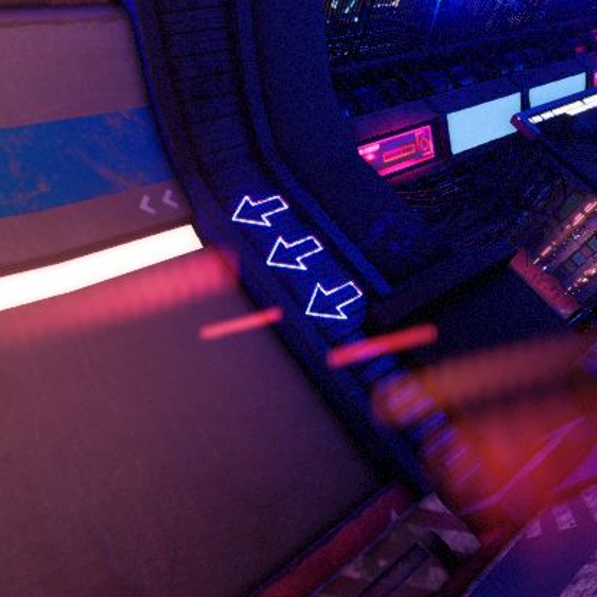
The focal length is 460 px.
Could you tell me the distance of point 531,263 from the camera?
54146mm

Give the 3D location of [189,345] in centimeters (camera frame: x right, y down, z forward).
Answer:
(-212, 95, 897)

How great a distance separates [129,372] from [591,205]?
169 ft

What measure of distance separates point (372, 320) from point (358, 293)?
3.76 ft

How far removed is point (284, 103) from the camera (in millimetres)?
12096

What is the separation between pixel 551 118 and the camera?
1484cm

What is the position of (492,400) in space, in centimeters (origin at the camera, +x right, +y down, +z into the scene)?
(370, 197, 866)

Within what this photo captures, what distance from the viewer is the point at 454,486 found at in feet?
25.8

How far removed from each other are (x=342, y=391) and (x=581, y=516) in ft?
13.6

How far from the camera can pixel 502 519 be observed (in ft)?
19.9

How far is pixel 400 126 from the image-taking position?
15.3 meters

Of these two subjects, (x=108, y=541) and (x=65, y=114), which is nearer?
(x=108, y=541)

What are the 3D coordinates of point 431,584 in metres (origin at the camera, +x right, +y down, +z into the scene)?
(1.66, 3.58, 5.47)

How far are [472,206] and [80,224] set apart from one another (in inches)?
1180

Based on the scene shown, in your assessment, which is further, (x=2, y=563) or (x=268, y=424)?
(x=268, y=424)

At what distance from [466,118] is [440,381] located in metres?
12.1

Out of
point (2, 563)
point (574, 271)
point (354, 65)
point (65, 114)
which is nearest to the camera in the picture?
point (2, 563)

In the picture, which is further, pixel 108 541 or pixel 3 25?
pixel 3 25

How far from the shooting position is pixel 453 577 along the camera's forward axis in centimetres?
555

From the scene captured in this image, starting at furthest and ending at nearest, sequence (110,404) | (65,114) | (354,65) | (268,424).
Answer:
(354,65), (65,114), (268,424), (110,404)

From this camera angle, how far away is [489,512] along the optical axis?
621 cm

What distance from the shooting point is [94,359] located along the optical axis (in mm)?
8280

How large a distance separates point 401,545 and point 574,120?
15.0 metres
